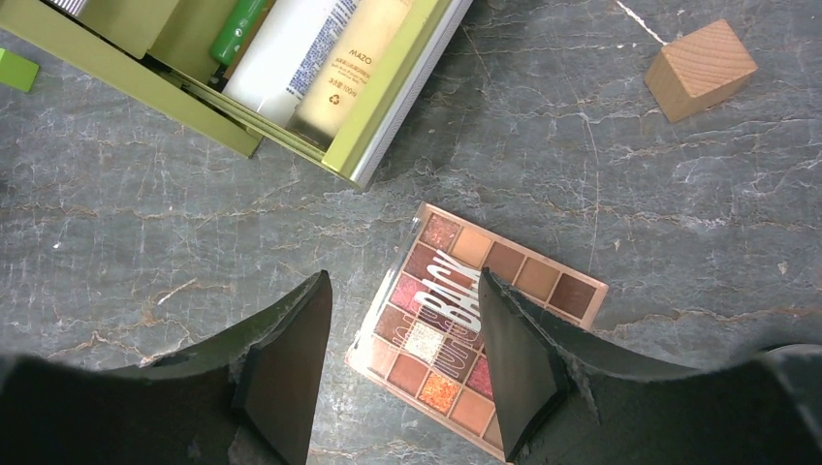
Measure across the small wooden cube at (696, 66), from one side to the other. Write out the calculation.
Physical size ≈ 3.7 cm
Edge pixels: (680, 39), (718, 102)
Size in the image = sqrt((718 - 680)^2 + (102 - 39)^2) = 74 px
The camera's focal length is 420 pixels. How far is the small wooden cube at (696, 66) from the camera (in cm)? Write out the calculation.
Depth = focal length * physical size / size in the image = 420 * 3.7 / 74 = 21.0 cm
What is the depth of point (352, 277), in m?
0.250
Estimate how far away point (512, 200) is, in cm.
23.4
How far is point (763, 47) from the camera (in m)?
0.214
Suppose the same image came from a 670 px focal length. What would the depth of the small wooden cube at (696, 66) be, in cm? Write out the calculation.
Depth = focal length * physical size / size in the image = 670 * 3.7 / 74 = 33.5 cm
